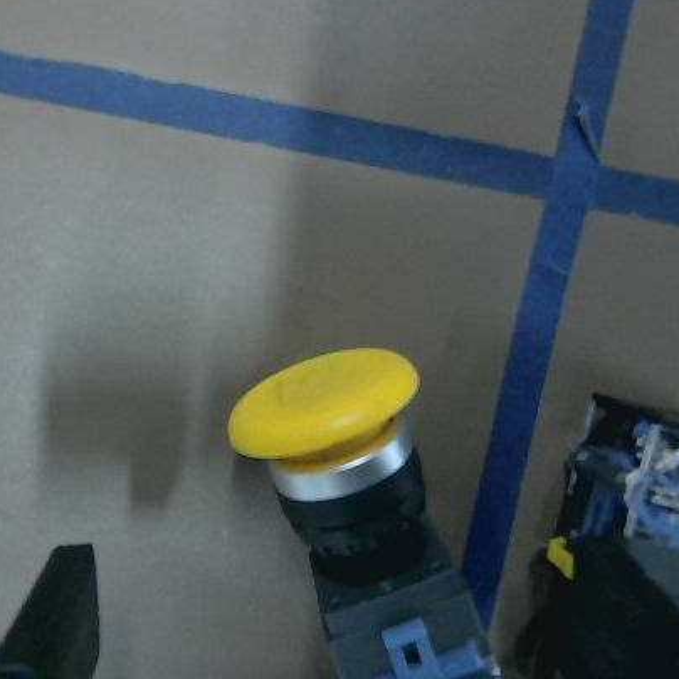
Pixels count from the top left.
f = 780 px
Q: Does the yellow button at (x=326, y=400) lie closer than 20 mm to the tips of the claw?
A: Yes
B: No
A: B
